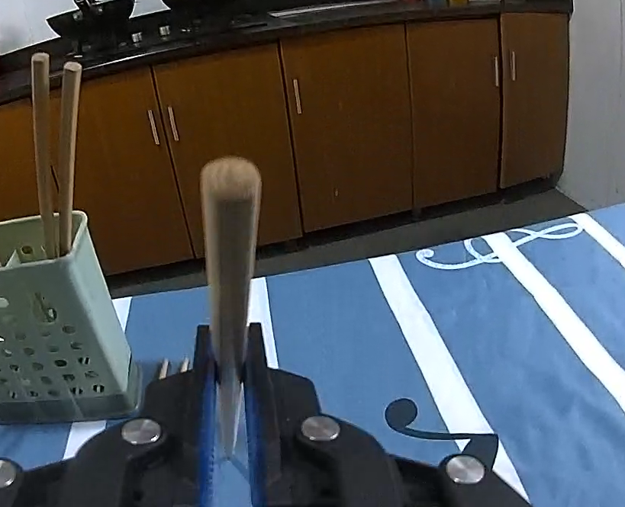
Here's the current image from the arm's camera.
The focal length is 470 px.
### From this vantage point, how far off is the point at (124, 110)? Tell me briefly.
The z-distance from the camera to the point at (124, 110) is 124 cm.

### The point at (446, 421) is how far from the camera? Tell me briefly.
The estimated depth of the point at (446, 421) from the camera is 29 cm.

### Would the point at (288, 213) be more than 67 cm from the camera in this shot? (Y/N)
Y

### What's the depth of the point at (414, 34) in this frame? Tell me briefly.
The camera is separated from the point at (414, 34) by 136 cm.

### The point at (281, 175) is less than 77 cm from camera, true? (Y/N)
N

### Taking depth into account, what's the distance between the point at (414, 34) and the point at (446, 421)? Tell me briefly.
Measured point to point, the point at (414, 34) and the point at (446, 421) are 136 cm apart.

